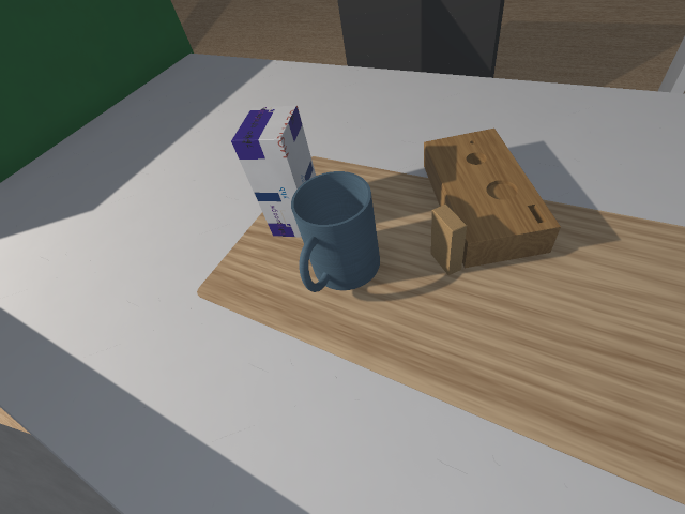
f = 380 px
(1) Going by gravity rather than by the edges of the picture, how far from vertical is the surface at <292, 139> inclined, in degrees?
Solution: 0°
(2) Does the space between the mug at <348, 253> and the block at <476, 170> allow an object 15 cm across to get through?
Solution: no
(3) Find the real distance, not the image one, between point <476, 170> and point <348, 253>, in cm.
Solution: 22 cm
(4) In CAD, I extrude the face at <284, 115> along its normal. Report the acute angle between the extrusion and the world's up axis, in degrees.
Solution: 1°
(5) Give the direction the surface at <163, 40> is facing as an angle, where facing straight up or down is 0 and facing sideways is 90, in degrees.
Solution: 90°
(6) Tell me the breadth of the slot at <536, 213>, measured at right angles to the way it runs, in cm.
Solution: 1 cm
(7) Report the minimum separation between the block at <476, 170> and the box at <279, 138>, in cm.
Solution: 16 cm
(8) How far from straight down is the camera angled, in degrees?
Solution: 40°
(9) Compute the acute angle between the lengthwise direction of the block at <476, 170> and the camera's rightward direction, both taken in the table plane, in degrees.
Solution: 84°
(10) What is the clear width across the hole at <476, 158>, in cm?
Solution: 3 cm
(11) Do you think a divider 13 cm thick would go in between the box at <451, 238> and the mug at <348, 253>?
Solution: no
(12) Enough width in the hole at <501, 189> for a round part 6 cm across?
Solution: no
